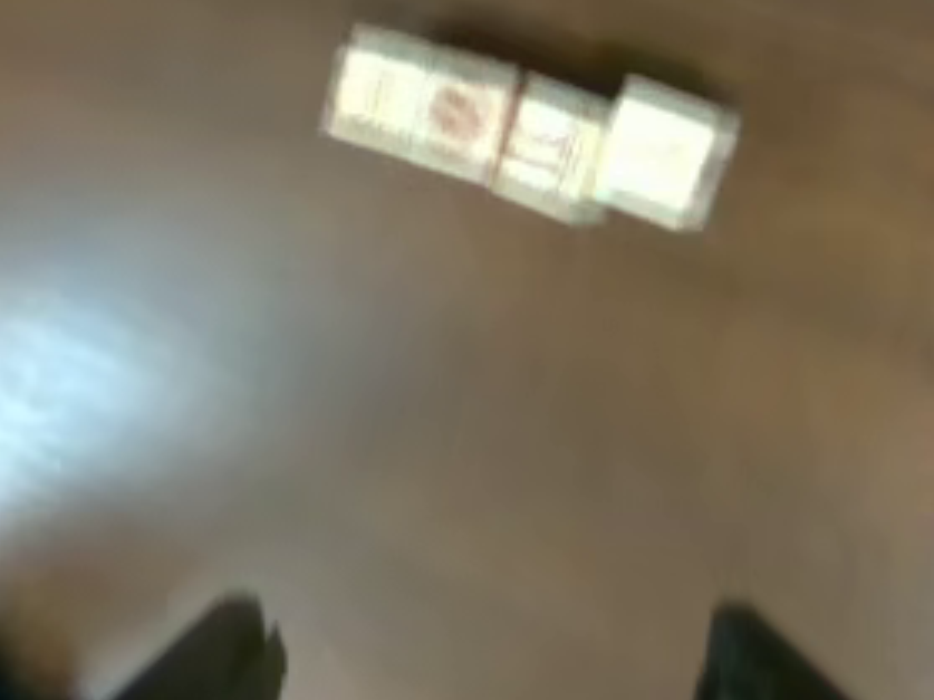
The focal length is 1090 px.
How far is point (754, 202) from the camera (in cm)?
33.6
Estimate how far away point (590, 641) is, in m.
0.366
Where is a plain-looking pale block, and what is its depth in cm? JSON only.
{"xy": [671, 128], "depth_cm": 31.6}
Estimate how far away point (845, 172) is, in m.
0.324
